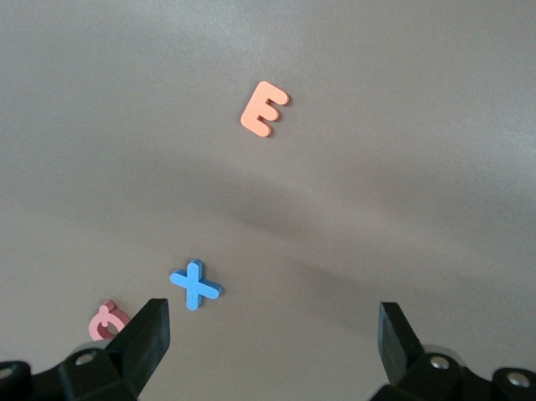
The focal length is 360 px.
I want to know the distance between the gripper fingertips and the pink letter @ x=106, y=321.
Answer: around 0.183m
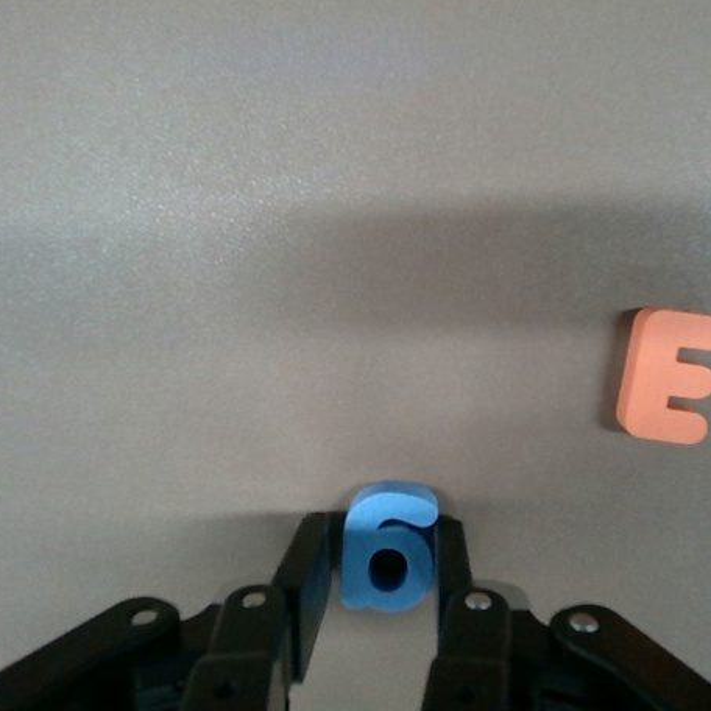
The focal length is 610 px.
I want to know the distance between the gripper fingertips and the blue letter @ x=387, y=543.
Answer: around 0.019m
